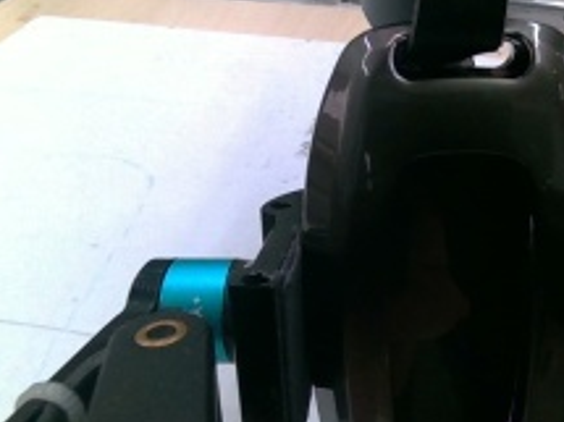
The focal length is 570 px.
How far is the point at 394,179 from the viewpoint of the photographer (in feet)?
0.248

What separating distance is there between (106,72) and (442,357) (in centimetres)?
45.0

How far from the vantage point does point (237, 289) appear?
77 millimetres

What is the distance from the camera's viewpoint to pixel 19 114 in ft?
1.452

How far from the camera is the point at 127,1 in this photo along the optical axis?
2.019 ft

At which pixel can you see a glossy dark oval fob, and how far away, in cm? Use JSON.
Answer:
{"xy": [444, 284], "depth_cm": 8.0}

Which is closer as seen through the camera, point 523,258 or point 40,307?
point 523,258

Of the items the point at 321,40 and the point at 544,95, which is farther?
the point at 321,40

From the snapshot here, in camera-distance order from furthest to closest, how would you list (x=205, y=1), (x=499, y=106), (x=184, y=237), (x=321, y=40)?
(x=205, y=1)
(x=321, y=40)
(x=184, y=237)
(x=499, y=106)

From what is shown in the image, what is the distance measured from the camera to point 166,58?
49.2cm

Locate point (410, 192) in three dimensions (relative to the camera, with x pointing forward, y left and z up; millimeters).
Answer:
(76, -18, 3)

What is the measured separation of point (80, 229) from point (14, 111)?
5.79 inches

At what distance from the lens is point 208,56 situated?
0.492 metres

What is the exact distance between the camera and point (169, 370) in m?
0.066

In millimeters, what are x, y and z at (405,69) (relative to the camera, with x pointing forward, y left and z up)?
(73, -16, 19)

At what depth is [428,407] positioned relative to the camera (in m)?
0.084

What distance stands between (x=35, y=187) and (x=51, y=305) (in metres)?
0.099
